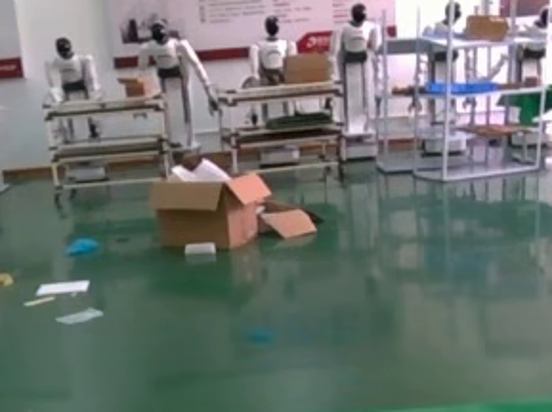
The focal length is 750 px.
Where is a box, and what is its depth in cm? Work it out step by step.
Location: (195, 214)
Endpoints: (156, 217), (256, 210)
Size in pixels = sqrt((256 - 156)**2 + (217 - 210)**2) = 100 px
True size ~ 60.0 cm
Depth = focal length * true size / size in pixels = 750 * 60.0 / 100 = 450.0 cm
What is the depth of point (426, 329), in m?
3.322
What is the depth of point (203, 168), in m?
4.563
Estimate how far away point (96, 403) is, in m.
2.830
